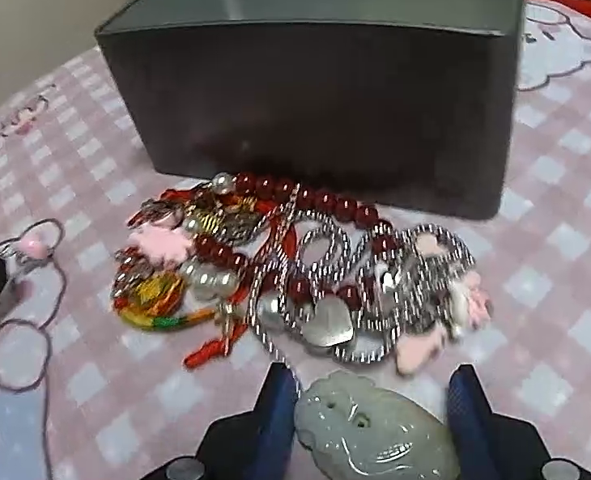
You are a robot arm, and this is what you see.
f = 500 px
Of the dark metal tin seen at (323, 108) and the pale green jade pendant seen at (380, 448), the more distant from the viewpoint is the dark metal tin.
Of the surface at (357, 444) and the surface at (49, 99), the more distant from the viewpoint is the surface at (49, 99).
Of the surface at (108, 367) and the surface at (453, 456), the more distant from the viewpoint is the surface at (108, 367).
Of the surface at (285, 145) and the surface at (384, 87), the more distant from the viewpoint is the surface at (285, 145).
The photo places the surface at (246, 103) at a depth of 15.6 cm.
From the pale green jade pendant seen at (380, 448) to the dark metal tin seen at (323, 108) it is 9.6 cm.
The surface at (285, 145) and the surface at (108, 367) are 9.2 cm apart.
